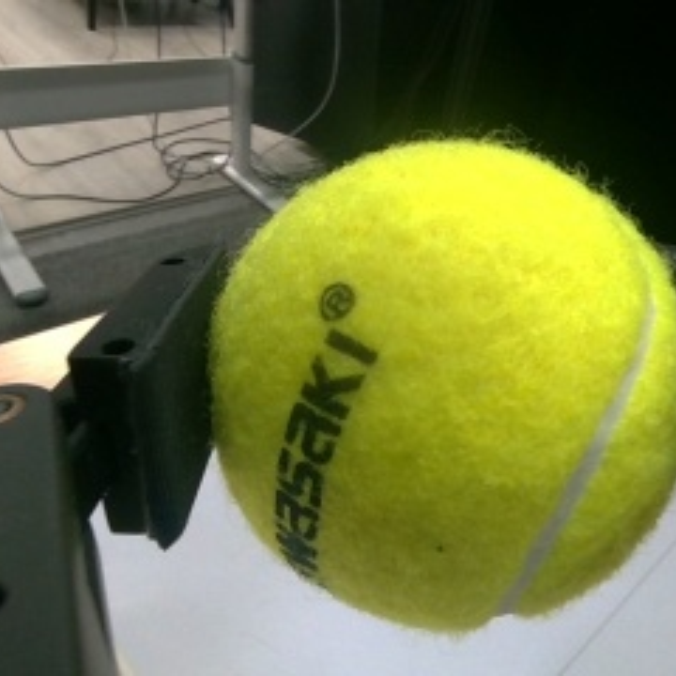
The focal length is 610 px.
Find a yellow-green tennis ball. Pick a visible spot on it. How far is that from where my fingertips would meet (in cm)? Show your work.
Where the fingertips would meet: at (423, 311), depth ≈ 10.8 cm
Yellow-green tennis ball: at (452, 364), depth ≈ 6.9 cm
Forward = object depth - fingertip depth = 6.9 - 10.8 = -3.9 cm
Right of the fingertips ≈ 0.2 cm
Down from the fingertips ≈ 0.8 cm
Total distance = √(forward² + right² + down²) = √((-3.9)² + 0.2² + 0.8²) = 4.0 cm
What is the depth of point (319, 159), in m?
2.372
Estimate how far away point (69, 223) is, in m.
1.749
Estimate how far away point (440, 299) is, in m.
0.070
